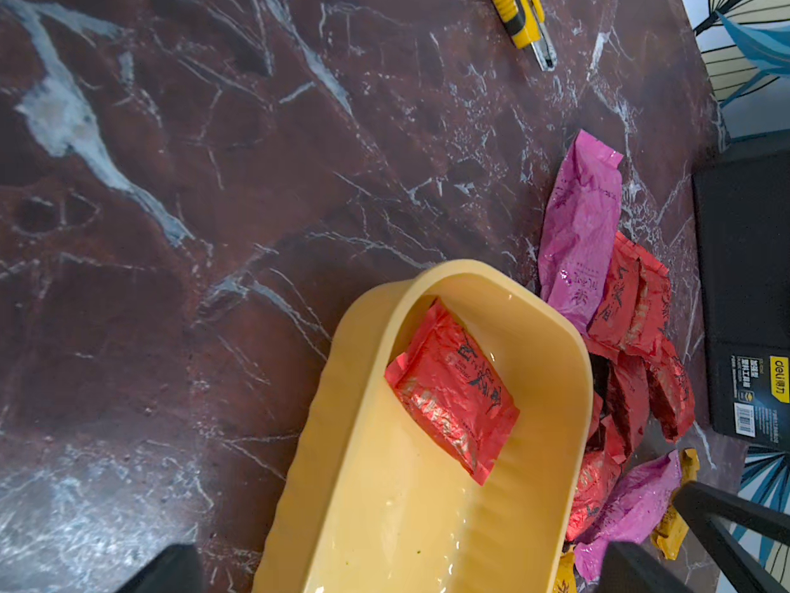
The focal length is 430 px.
gripper axis vs the red sachet at [453, 395]: inside 0.03 metres?
no
In the eye-in-hand camera, how far vertically is the pink sachet at [585, 202] from the gripper's approach line? Tell me briefly.
0.020 metres up relative to the gripper axis.
Does the end effector need a leftward or rightward shift to align with the pink sachet at [585, 202]? Tell me briefly.
right
how much do we shift the wrist sideways to center the fingers on the yellow utility knife at [529, 32]
Tell me briefly.
0.086 metres to the right.
Tell me how much farther the gripper must advance to line up with the pink sachet at [585, 202]. Tell me briefly.
Approx. 0.244 metres.
How much do I need to move up or down, in my own frame, to center the gripper on the yellow utility knife at [529, 32]? Tell me briefly.
Go 0.119 metres up.
